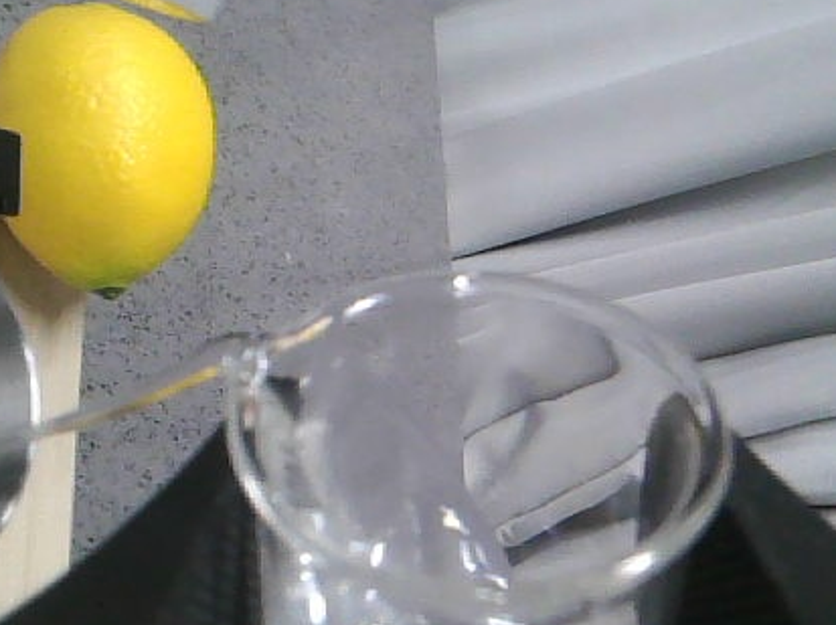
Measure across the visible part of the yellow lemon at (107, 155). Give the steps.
Physical size ≈ 8.1 cm
Endpoints: (71, 7), (137, 276)
Apparent size = √((137 − 71)² + (276 − 7)²) = 277 px
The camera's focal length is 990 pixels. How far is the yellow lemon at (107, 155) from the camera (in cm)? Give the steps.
Depth = focal length × physical size / apparent size = 990 × 8.1 / 277 = 28.9 cm
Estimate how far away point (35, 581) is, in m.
0.288
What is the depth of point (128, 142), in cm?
27.7
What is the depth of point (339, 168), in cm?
53.5
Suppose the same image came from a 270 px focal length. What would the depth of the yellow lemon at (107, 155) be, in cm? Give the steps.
Depth = focal length × physical size / apparent size = 270 × 8.1 / 277 = 7.9 cm
